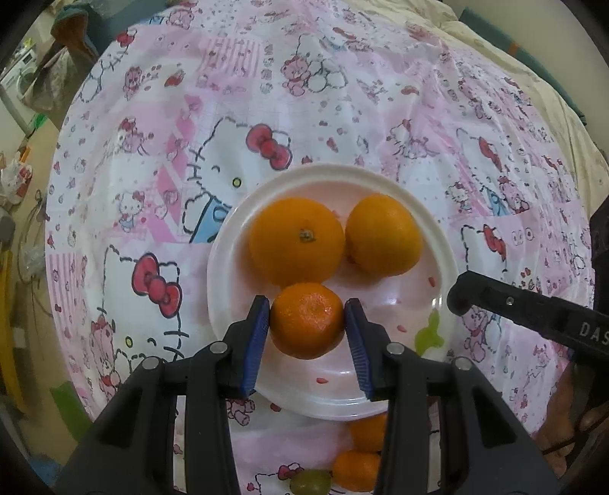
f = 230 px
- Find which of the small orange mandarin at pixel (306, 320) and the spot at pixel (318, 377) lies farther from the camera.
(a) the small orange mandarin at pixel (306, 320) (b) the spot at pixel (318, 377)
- (b) the spot at pixel (318, 377)
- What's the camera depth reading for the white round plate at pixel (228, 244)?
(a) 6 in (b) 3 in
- (a) 6 in
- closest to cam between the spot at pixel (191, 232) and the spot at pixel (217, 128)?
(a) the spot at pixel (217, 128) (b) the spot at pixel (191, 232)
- (b) the spot at pixel (191, 232)
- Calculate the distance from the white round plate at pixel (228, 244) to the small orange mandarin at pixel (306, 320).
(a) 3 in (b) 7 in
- (a) 3 in
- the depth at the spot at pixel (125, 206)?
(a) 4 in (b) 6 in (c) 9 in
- (b) 6 in
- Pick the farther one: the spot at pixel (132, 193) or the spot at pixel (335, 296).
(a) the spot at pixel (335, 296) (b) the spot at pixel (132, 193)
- (b) the spot at pixel (132, 193)
